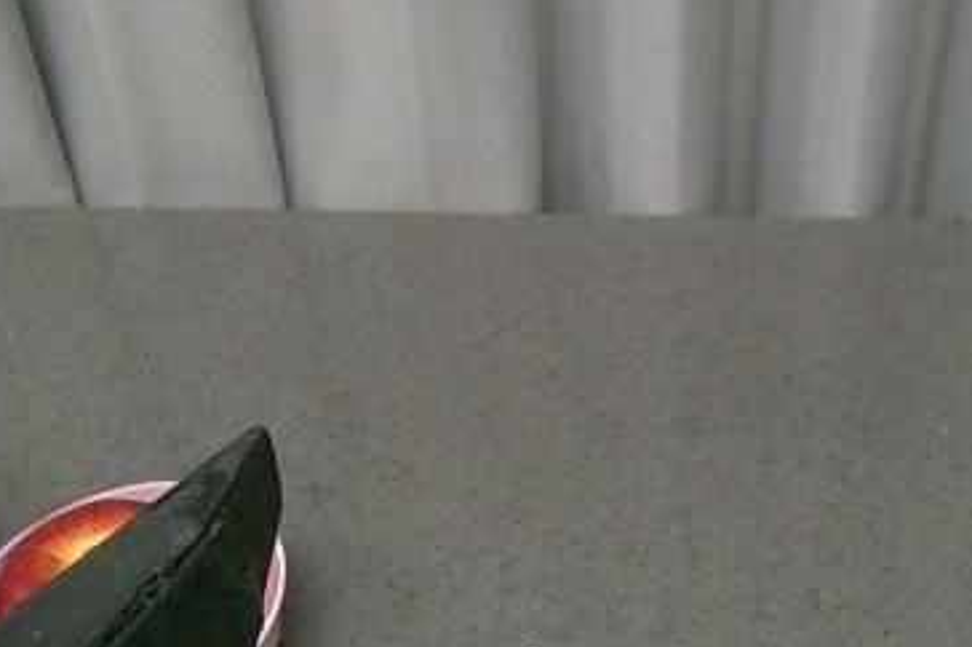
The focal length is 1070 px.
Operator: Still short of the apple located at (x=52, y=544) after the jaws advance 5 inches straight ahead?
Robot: Yes.
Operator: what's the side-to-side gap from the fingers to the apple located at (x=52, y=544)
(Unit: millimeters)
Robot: Left 227 millimeters.
